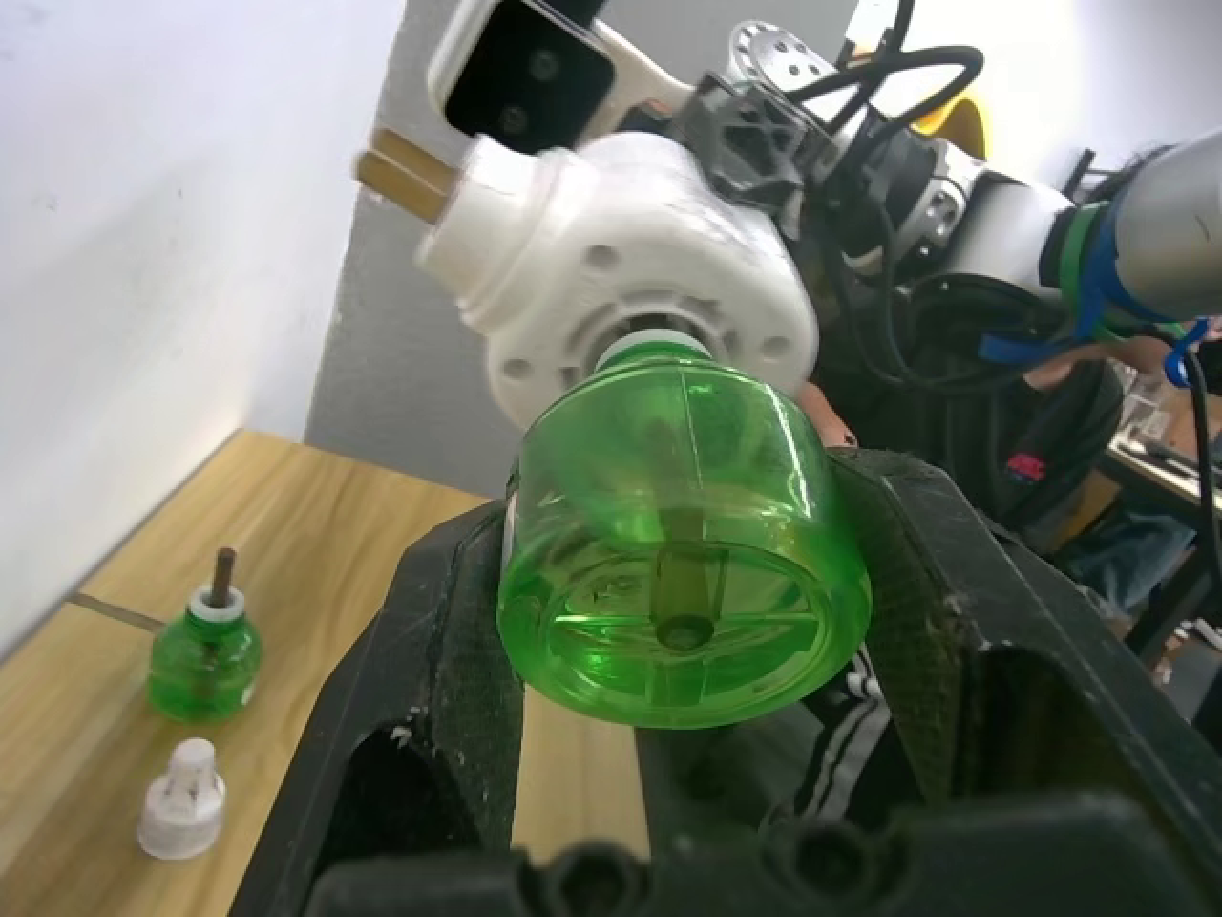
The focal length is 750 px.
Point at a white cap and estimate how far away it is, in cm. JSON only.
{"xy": [182, 799], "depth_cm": 27.7}
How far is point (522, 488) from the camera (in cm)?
9.2
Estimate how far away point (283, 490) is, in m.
0.516
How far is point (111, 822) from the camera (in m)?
0.284
